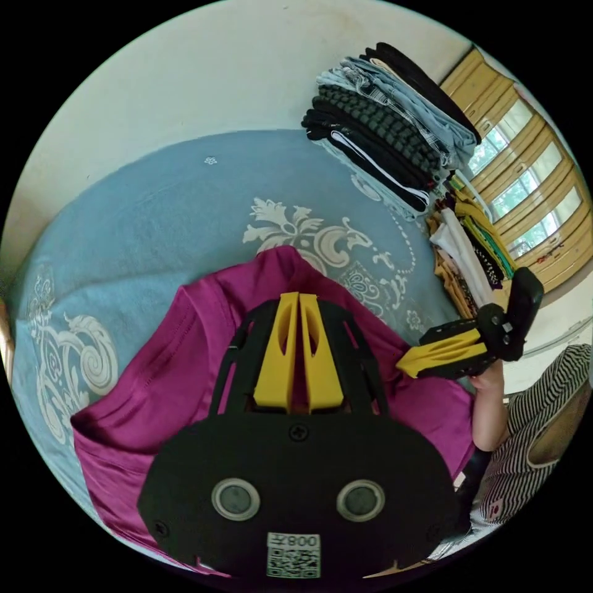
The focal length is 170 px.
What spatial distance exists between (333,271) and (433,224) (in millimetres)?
503

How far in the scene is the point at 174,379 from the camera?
145mm

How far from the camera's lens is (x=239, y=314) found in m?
0.17

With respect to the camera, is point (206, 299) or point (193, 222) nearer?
point (206, 299)

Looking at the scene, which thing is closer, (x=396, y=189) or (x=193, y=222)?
(x=193, y=222)

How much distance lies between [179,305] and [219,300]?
1.87 inches

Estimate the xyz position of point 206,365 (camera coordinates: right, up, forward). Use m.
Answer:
(-0.097, -0.066, 0.161)

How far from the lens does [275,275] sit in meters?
0.21

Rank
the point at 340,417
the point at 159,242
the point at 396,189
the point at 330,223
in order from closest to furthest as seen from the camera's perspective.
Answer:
1. the point at 340,417
2. the point at 159,242
3. the point at 330,223
4. the point at 396,189

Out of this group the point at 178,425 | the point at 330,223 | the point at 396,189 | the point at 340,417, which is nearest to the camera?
the point at 340,417

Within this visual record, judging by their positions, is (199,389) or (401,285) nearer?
(199,389)

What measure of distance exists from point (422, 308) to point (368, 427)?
0.35 meters

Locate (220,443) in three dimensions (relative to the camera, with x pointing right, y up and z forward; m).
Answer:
(-0.025, -0.046, 0.042)

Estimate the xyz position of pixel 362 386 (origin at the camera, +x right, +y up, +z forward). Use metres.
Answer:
(0.027, -0.036, 0.065)

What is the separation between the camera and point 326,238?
0.895 ft

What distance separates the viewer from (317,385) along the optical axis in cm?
6.8

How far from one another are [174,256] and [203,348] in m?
0.13

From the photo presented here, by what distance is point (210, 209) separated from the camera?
8.96 inches

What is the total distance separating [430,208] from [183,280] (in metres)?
0.88

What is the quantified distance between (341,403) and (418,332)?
0.975 ft

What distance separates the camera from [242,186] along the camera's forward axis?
0.855ft

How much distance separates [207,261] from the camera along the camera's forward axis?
0.20 metres

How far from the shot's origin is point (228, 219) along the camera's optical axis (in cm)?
22.6
